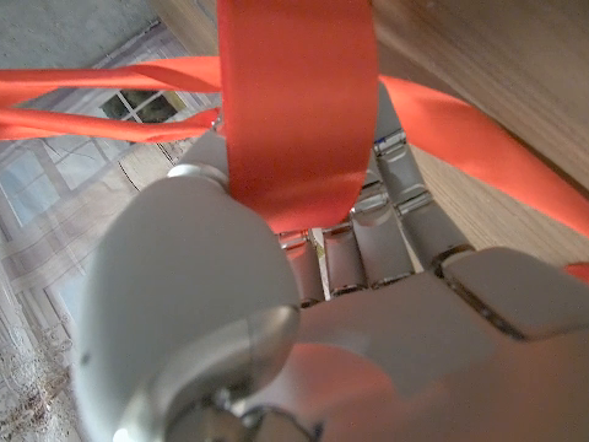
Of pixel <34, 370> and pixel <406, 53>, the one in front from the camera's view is pixel <406, 53>.
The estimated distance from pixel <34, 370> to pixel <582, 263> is 0.89 m.
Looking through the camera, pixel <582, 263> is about 0.21 m away.
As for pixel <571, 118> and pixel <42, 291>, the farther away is pixel <42, 291>.
